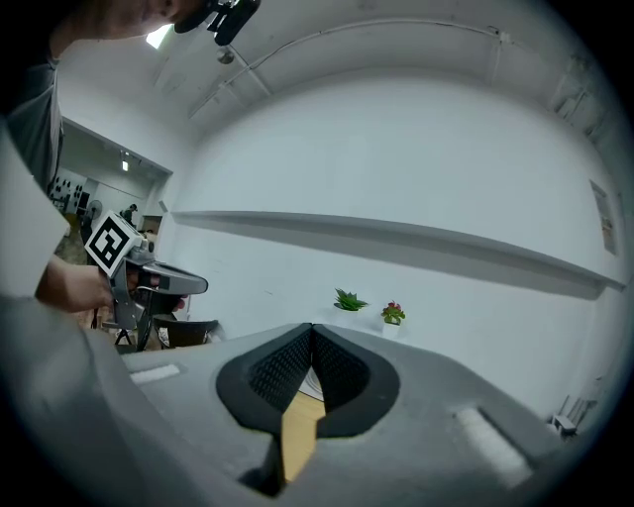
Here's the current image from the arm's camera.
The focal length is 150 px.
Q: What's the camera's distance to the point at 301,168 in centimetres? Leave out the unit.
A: 83.9
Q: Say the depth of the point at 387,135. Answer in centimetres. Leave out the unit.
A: 66.6
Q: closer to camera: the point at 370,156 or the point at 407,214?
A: point at 407,214
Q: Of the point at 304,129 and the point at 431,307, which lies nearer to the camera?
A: point at 431,307
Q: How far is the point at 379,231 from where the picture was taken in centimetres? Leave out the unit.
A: 75.9
